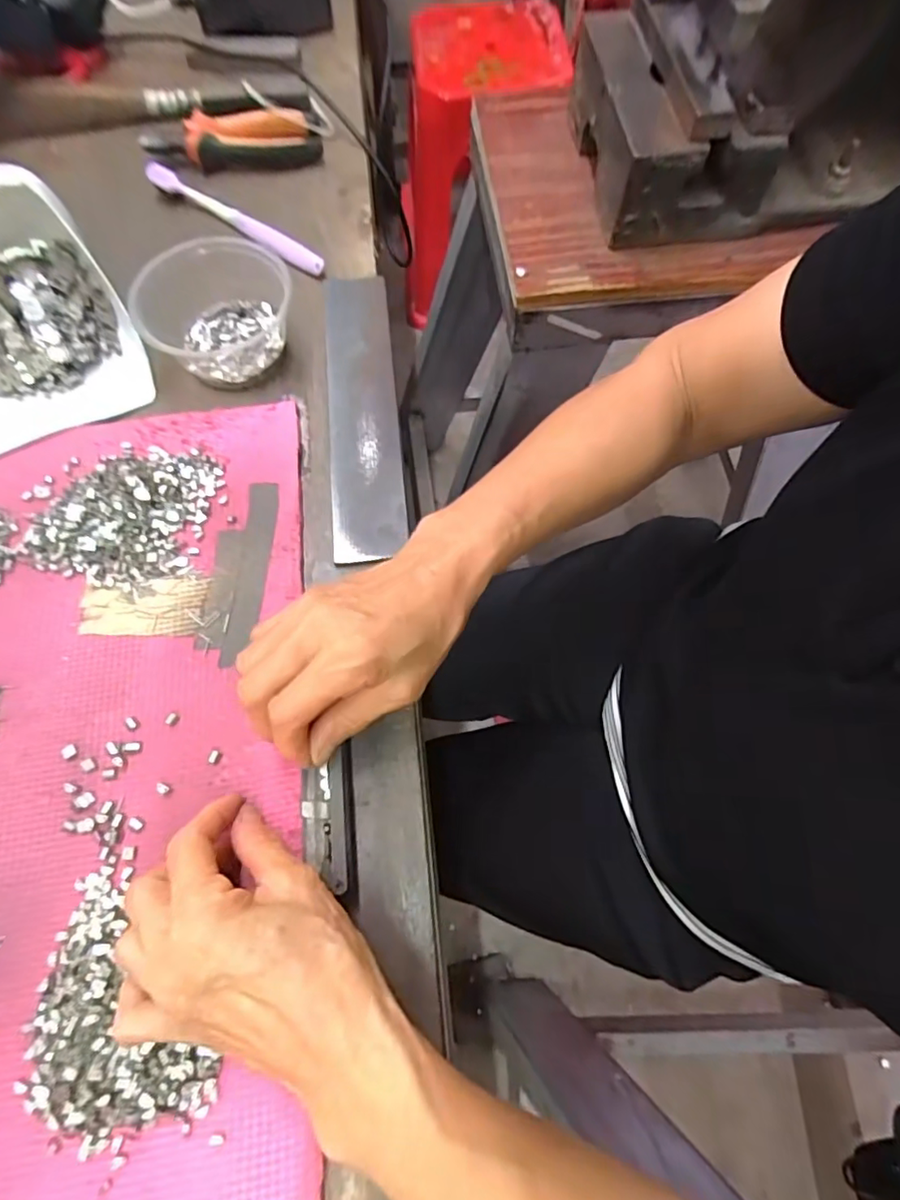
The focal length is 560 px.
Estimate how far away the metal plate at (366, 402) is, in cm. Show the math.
Edges: (360, 277), (373, 564)
Real size across the view: about 20.7 cm
Size in pixels = sqrt((373 - 360)^2 + (564 - 277)^2) = 287 px
Depth = focal length * real size / size in pixels = 560 * 20.7 / 287 = 40.4 cm
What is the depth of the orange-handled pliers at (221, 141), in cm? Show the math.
Edges: (141, 144), (322, 138)
Real size across the view: about 16.0 cm
Size in pixels = sqrt((322 - 141)^2 + (144 - 138)^2) = 181 px
Depth = focal length * real size / size in pixels = 560 * 16.0 / 181 = 49.5 cm
